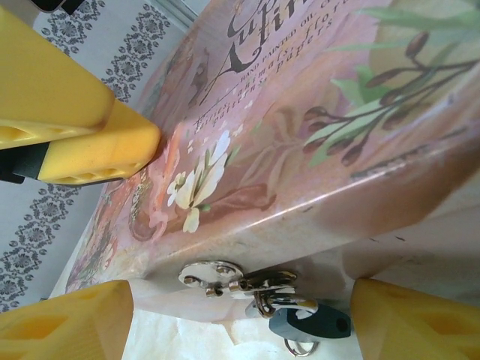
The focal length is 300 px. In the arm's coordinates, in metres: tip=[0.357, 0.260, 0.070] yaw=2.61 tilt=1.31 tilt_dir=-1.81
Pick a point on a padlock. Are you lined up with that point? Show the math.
Padlock: pixel (328, 322)
Where the gripper would land, going straight down: (242, 294)
Gap right in the picture ≈ 0.003 m
Gap up in the picture ≈ -0.002 m
Picture right, in the arm's axes = (cos(yaw), sin(yaw)) = (cos(2.61), sin(2.61)) = (-0.862, 0.507)
Picture up, in the arm's axes = (-sin(yaw), cos(yaw)) = (-0.507, -0.862)
Move = gap right × picture right + gap up × picture up = 0.003 × (-0.862, 0.507) + (-0.002) × (-0.507, -0.862) = (-0.002, 0.003) m
Goal = tip + move = (0.357, 0.260) + (-0.002, 0.003) = (0.355, 0.263) m
Distance to move = √((-0.002)² + 0.003²) = 0.004 m
Lined up (within 0.02 m)? 0.004 < 0.02, so yes
